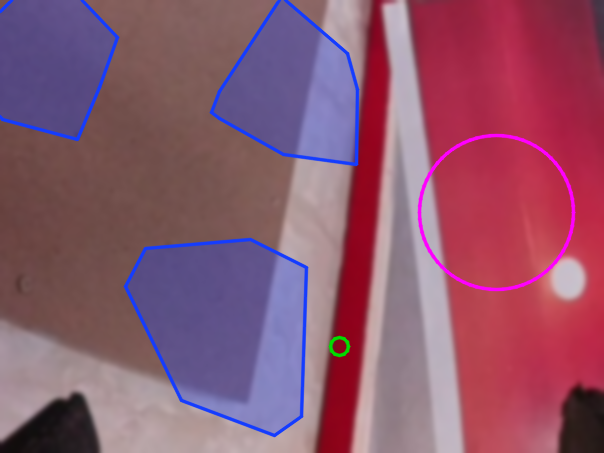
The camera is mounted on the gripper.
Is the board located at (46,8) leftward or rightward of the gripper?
Left, as far as I can tell.
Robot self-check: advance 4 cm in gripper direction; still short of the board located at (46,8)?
yes
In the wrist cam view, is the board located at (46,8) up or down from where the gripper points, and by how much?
5.8 cm up.
